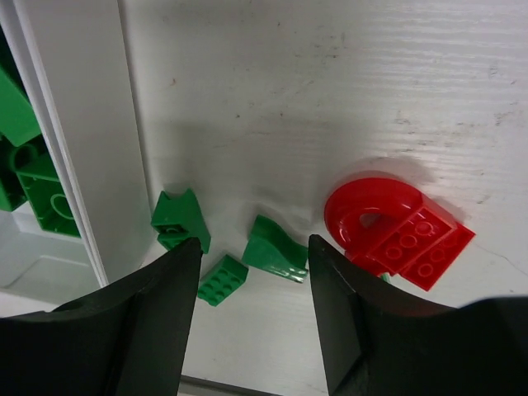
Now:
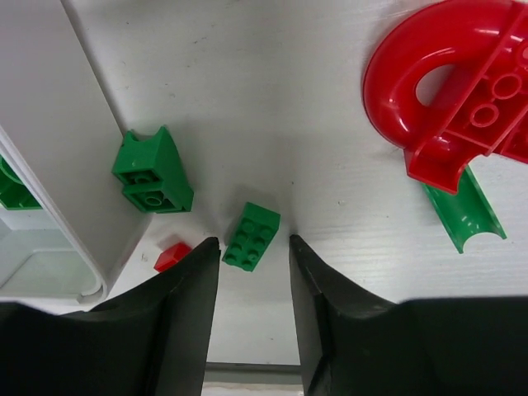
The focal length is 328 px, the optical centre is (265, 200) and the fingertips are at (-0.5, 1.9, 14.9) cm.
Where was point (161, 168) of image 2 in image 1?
[186, 222]
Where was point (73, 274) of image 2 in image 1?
[77, 286]
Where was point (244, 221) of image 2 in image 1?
[220, 271]
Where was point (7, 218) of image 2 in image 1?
[21, 222]
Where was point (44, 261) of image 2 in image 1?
[49, 268]
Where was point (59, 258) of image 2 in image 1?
[64, 269]
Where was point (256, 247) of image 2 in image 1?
[223, 290]
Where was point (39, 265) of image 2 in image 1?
[44, 270]
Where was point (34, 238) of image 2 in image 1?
[42, 245]
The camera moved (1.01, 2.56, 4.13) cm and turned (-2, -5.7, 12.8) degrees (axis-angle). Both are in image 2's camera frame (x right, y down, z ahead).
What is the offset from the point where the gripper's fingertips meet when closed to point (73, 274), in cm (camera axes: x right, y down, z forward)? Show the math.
In image 1: (77, 286)
Lens distortion: small
Without the rotation = (77, 286) rotated by (2, 5.7, -12.8) degrees = (140, 304)
Shift in x = 140 - 73 = 67 px
Pixels from centre = 140 - 265 = -125 px
Depth = (focal length * move right - pixels from centre * move ahead) / shift = (328 * 1.01 - (-125) * 4.13) / 67 = (331.28 - (-516.25)) / 67 = 847.53 / 67 = 12.6 cm
Right of the camera = (x - centre x) * depth / focal length = (73 - 265) * 12.6 / 328 = -7.4 cm
Down from the camera = (y - centre y) * depth / focal length = (274 - 200) * 12.6 / 328 = 2.8 cm
From the fingertips = (right, down, depth) - fingertips = (-7.4, 2.8, 12.6) - (-0.5, 1.9, 14.9) = (-6.9, 0.9, -2.3) cm
Would the fingertips close on that exact spot? no
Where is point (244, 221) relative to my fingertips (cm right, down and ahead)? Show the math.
In image 1: (220, 271)
Lens distortion: small
Without the rotation = (220, 271) rotated by (2, 5.7, -12.8) degrees = (268, 263)
Shift in y = 263 - 221 = 42 px
Pixels from centre = 263 - 200 = 63 px
Depth = (focal length * move down - pixels from centre * move ahead) / shift = (328 * 2.56 - 63 * 4.13) / 42 = (839.68 - 260.19) / 42 = 579.49 / 42 = 13.8 cm
Right of the camera = (x - centre x) * depth / focal length = (244 - 265) * 13.8 / 328 = -0.9 cm
Down from the camera = (y - centre y) * depth / focal length = (221 - 200) * 13.8 / 328 = 0.9 cm
From the fingertips = (right, down, depth) - fingertips = (-0.9, 0.9, 13.8) - (-0.5, 1.9, 14.9) = (-0.4, -1.0, -1.1) cm
Would the fingertips close on that exact spot? maybe
